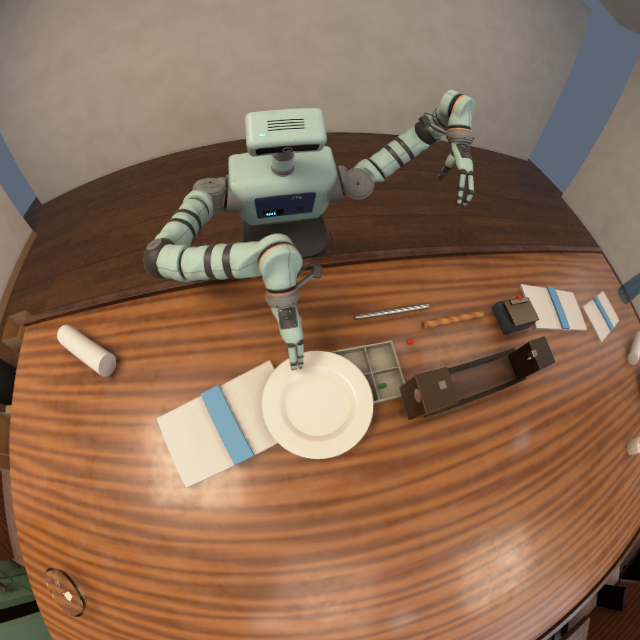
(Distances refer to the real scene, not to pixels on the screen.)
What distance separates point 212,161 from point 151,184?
2.387 ft

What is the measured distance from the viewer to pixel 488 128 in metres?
2.971

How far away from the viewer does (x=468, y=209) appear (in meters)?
2.359

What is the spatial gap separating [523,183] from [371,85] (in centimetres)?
258.4

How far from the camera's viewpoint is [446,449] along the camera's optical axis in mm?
562

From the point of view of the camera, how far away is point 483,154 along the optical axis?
3.200m

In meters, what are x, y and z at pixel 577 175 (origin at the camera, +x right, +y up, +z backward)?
(4.097, 2.299, -2.538)

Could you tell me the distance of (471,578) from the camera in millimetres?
388

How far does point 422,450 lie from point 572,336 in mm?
785

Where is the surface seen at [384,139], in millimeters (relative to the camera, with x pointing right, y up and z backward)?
(840, 2352, -2976)

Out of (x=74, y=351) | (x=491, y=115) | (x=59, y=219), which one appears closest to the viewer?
(x=74, y=351)

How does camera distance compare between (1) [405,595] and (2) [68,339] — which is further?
(2) [68,339]

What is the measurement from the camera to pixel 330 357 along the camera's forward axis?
0.615 m

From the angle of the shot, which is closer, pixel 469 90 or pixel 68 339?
pixel 68 339

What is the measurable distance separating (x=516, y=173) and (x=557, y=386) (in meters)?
4.163

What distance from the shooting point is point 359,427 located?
1.783 feet

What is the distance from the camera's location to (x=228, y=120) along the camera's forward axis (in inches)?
99.73

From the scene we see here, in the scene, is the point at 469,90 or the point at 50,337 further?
the point at 469,90

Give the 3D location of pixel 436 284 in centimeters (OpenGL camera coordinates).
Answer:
(35.9, 11.0, -79.1)

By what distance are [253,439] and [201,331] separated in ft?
1.021

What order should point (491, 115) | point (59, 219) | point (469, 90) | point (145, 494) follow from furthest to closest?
point (491, 115)
point (469, 90)
point (59, 219)
point (145, 494)

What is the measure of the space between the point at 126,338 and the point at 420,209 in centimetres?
243.2

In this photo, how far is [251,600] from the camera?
0.367m
